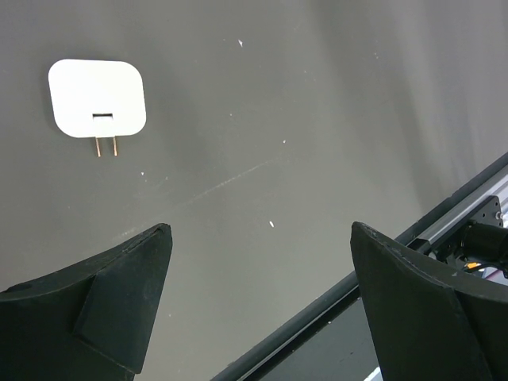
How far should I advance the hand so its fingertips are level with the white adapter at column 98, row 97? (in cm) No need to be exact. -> Along where the gripper points, the separation between its tips and the white adapter at column 98, row 97 is 12 centimeters.
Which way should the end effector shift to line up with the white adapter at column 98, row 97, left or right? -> Relative to my fingers, the white adapter at column 98, row 97 is on my left.
